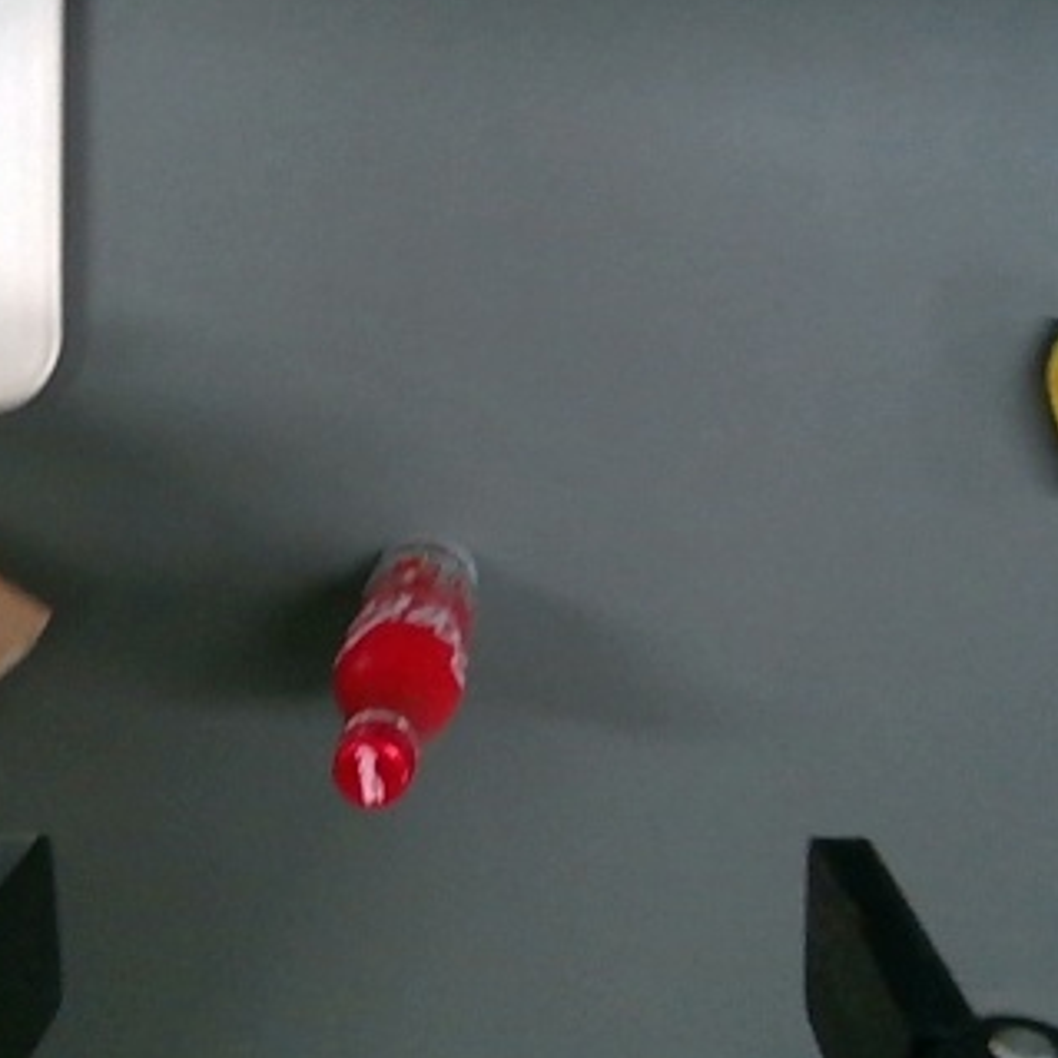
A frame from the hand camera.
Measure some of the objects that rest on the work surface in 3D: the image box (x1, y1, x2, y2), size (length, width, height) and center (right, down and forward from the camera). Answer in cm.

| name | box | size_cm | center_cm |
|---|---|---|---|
| red soda bottle | [332, 544, 478, 809] | [4.9, 4.0, 19.2] | [-5.0, 4.7, 53.1] |

